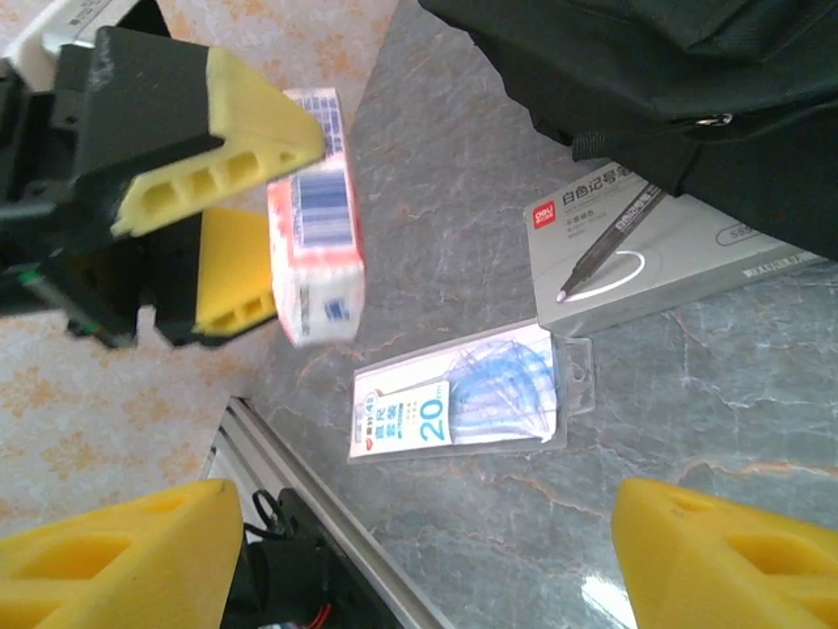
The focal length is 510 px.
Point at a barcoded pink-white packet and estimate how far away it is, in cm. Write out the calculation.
Location: (312, 203)
Endpoints: (270, 220), (358, 214)
Span in pixels = √((358 - 270)² + (220 - 214)²) = 88 px
True span ≈ 2.6 cm
Distance = focal length · true span / span in pixels = 510 · 2.6 / 88 = 15.1 cm
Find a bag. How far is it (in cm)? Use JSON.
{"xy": [711, 95], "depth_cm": 18.6}
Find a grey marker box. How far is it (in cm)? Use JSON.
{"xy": [688, 254], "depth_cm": 24.9}
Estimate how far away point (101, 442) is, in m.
0.604
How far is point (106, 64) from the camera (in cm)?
14.1
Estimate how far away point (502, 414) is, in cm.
34.5
